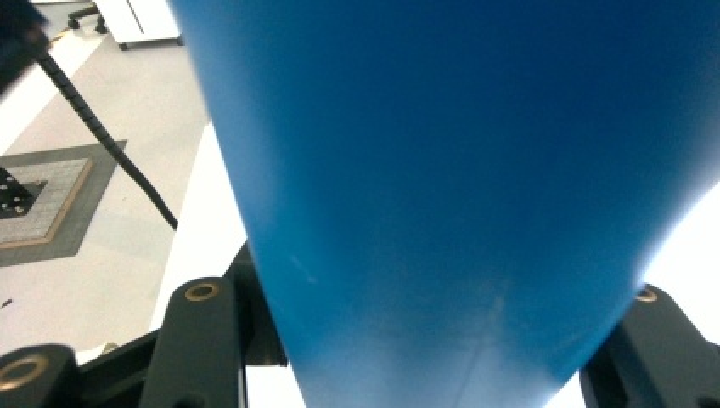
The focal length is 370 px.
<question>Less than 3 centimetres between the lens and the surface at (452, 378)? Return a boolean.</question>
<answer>false</answer>
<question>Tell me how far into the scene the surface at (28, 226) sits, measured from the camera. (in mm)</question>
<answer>Its depth is about 1472 millimetres.</answer>
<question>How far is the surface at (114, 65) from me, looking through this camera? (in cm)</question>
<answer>About 244.2 centimetres.</answer>
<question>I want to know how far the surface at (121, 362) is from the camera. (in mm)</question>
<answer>69 millimetres, roughly.</answer>
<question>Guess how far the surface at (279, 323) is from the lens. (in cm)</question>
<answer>About 7.3 centimetres.</answer>
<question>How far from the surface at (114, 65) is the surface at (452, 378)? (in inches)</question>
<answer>Just about 119.9 inches.</answer>
